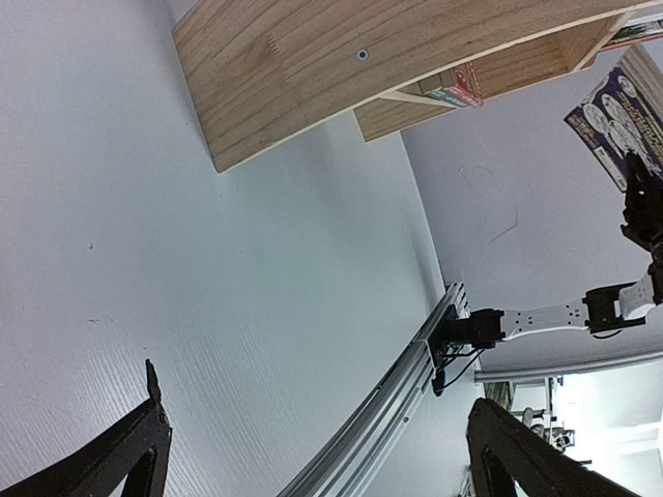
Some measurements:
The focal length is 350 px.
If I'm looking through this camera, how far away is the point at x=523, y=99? 27.7 inches from the camera.
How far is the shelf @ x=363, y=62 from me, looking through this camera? The camera is 10.1 inches from the shelf @ x=363, y=62.
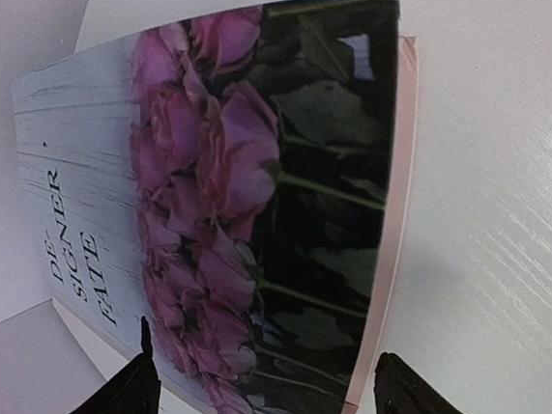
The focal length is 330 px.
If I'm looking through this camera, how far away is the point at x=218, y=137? 3.0 inches from the camera.
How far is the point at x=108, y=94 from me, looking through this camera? The camera is 3.8 inches from the point at x=108, y=94.
